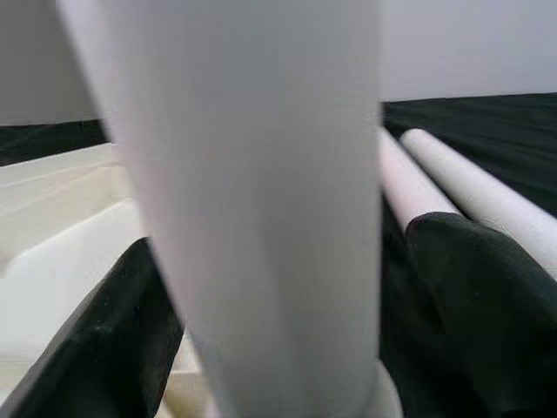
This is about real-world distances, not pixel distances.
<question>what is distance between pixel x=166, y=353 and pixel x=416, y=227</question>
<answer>6 centimeters.</answer>
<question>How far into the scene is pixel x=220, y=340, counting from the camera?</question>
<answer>7 centimeters.</answer>
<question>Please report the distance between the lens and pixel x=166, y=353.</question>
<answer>7 centimeters.</answer>
